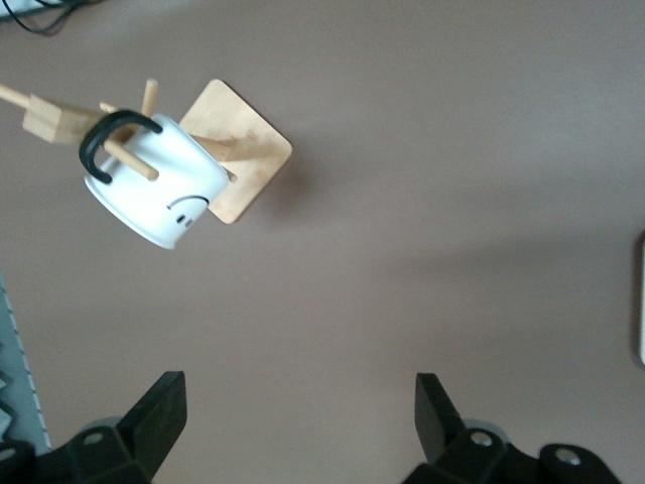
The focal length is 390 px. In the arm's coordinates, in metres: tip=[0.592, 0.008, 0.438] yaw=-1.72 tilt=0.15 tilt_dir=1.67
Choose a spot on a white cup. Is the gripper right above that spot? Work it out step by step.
White cup: pixel (159, 209)
Spot straight below the gripper: (360, 250)
Error right in the picture ≈ -0.151 m
Error up in the picture ≈ 0.075 m
Picture right, in the arm's axes = (cos(yaw), sin(yaw)) = (cos(-1.72), sin(-1.72)) = (-0.149, -0.989)
Picture up, in the arm's axes = (-sin(yaw), cos(yaw)) = (0.989, -0.149)
Move = error right · picture right + error up · picture up = -0.151 · (-0.149, -0.989) + 0.075 · (0.989, -0.149) = (0.097, 0.138) m
Goal = tip + move = (0.592, 0.008) + (0.097, 0.138) = (0.689, 0.146) m
Length of the move = √(0.097² + 0.138²) = 0.169 m
Lined up (within 0.02 m)? 0.169 ≥ 0.02, so no
